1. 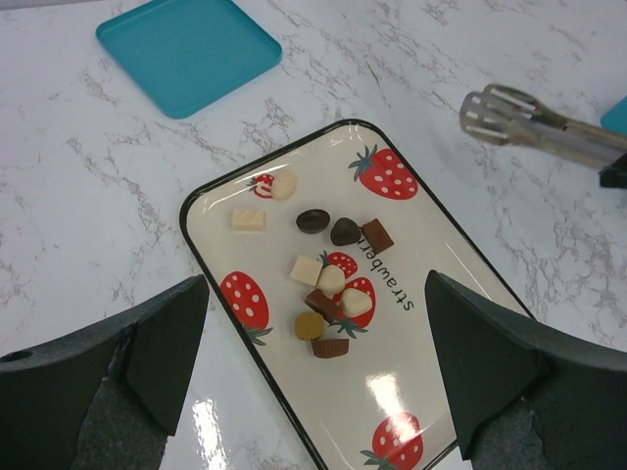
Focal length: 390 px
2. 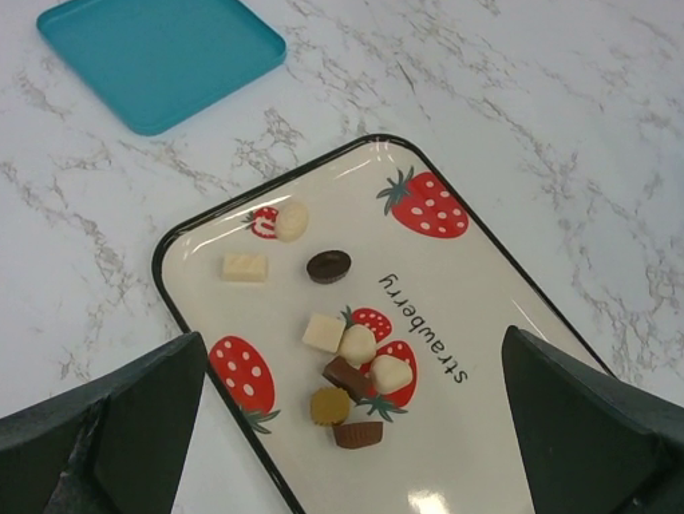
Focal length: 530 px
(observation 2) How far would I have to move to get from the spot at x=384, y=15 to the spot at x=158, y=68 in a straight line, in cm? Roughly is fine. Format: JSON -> {"answer_cm": 26}
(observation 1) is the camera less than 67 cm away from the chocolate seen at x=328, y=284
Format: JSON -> {"answer": true}
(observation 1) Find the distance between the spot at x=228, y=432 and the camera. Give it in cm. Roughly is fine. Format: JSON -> {"answer_cm": 35}
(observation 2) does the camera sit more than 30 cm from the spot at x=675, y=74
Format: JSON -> {"answer": true}
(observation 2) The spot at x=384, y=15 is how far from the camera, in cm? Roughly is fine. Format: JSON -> {"answer_cm": 61}
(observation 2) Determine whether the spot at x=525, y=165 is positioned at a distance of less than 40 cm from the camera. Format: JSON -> {"answer": false}
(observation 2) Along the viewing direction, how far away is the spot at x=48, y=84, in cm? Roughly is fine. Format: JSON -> {"answer_cm": 50}
